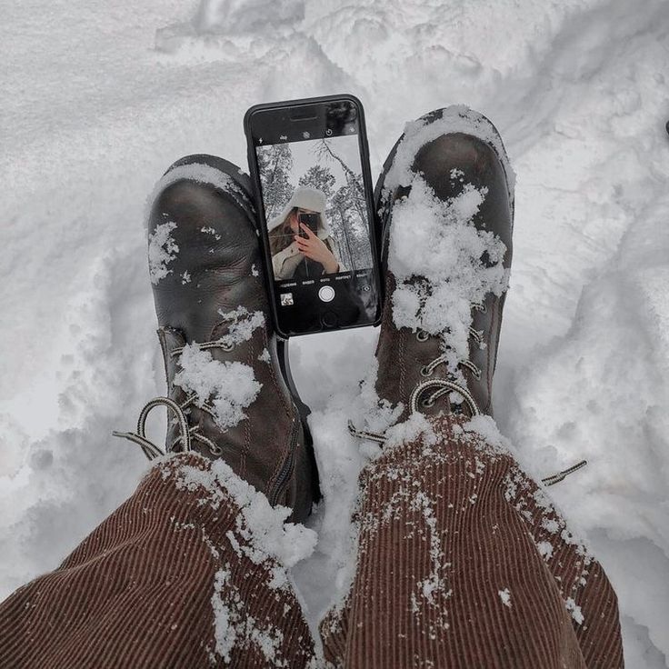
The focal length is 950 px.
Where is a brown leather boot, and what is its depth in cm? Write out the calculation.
Location: (223, 335)
Endpoints: (182, 161), (291, 518)
Apparent span = √((291 - 182)² + (518 - 161)²) = 373 px
True span ≈ 23.5 cm
Distance = focal length · true span / apparent span = 950 · 23.5 / 373 = 59.9 cm
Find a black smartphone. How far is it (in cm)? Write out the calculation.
Location: (320, 200)
Endpoints: (302, 100), (329, 329)
Apparent span = √((329 - 302)² + (329 - 100)²) = 231 px
True span ≈ 14.6 cm
Distance = focal length · true span / apparent span = 950 · 14.6 / 231 = 60.0 cm
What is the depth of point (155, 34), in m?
0.689
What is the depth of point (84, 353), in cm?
62.1
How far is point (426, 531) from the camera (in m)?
0.448
